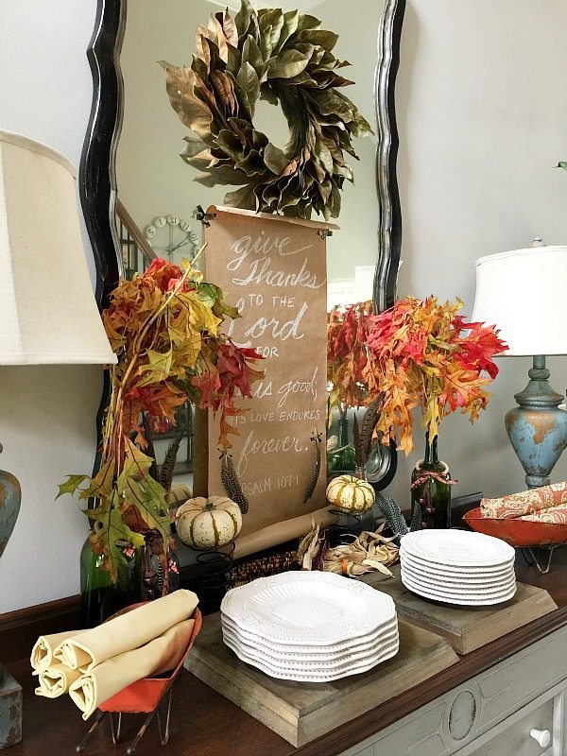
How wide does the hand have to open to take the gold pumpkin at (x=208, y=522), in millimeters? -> approx. 116 mm
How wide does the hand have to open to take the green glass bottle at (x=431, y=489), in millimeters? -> approx. 83 mm
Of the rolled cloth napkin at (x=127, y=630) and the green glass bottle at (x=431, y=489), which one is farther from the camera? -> the green glass bottle
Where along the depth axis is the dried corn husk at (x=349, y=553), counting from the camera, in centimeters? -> approx. 187.8 cm
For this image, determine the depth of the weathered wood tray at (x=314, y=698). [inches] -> approx. 53.9 in
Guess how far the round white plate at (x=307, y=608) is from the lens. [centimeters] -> approx. 152.3 cm
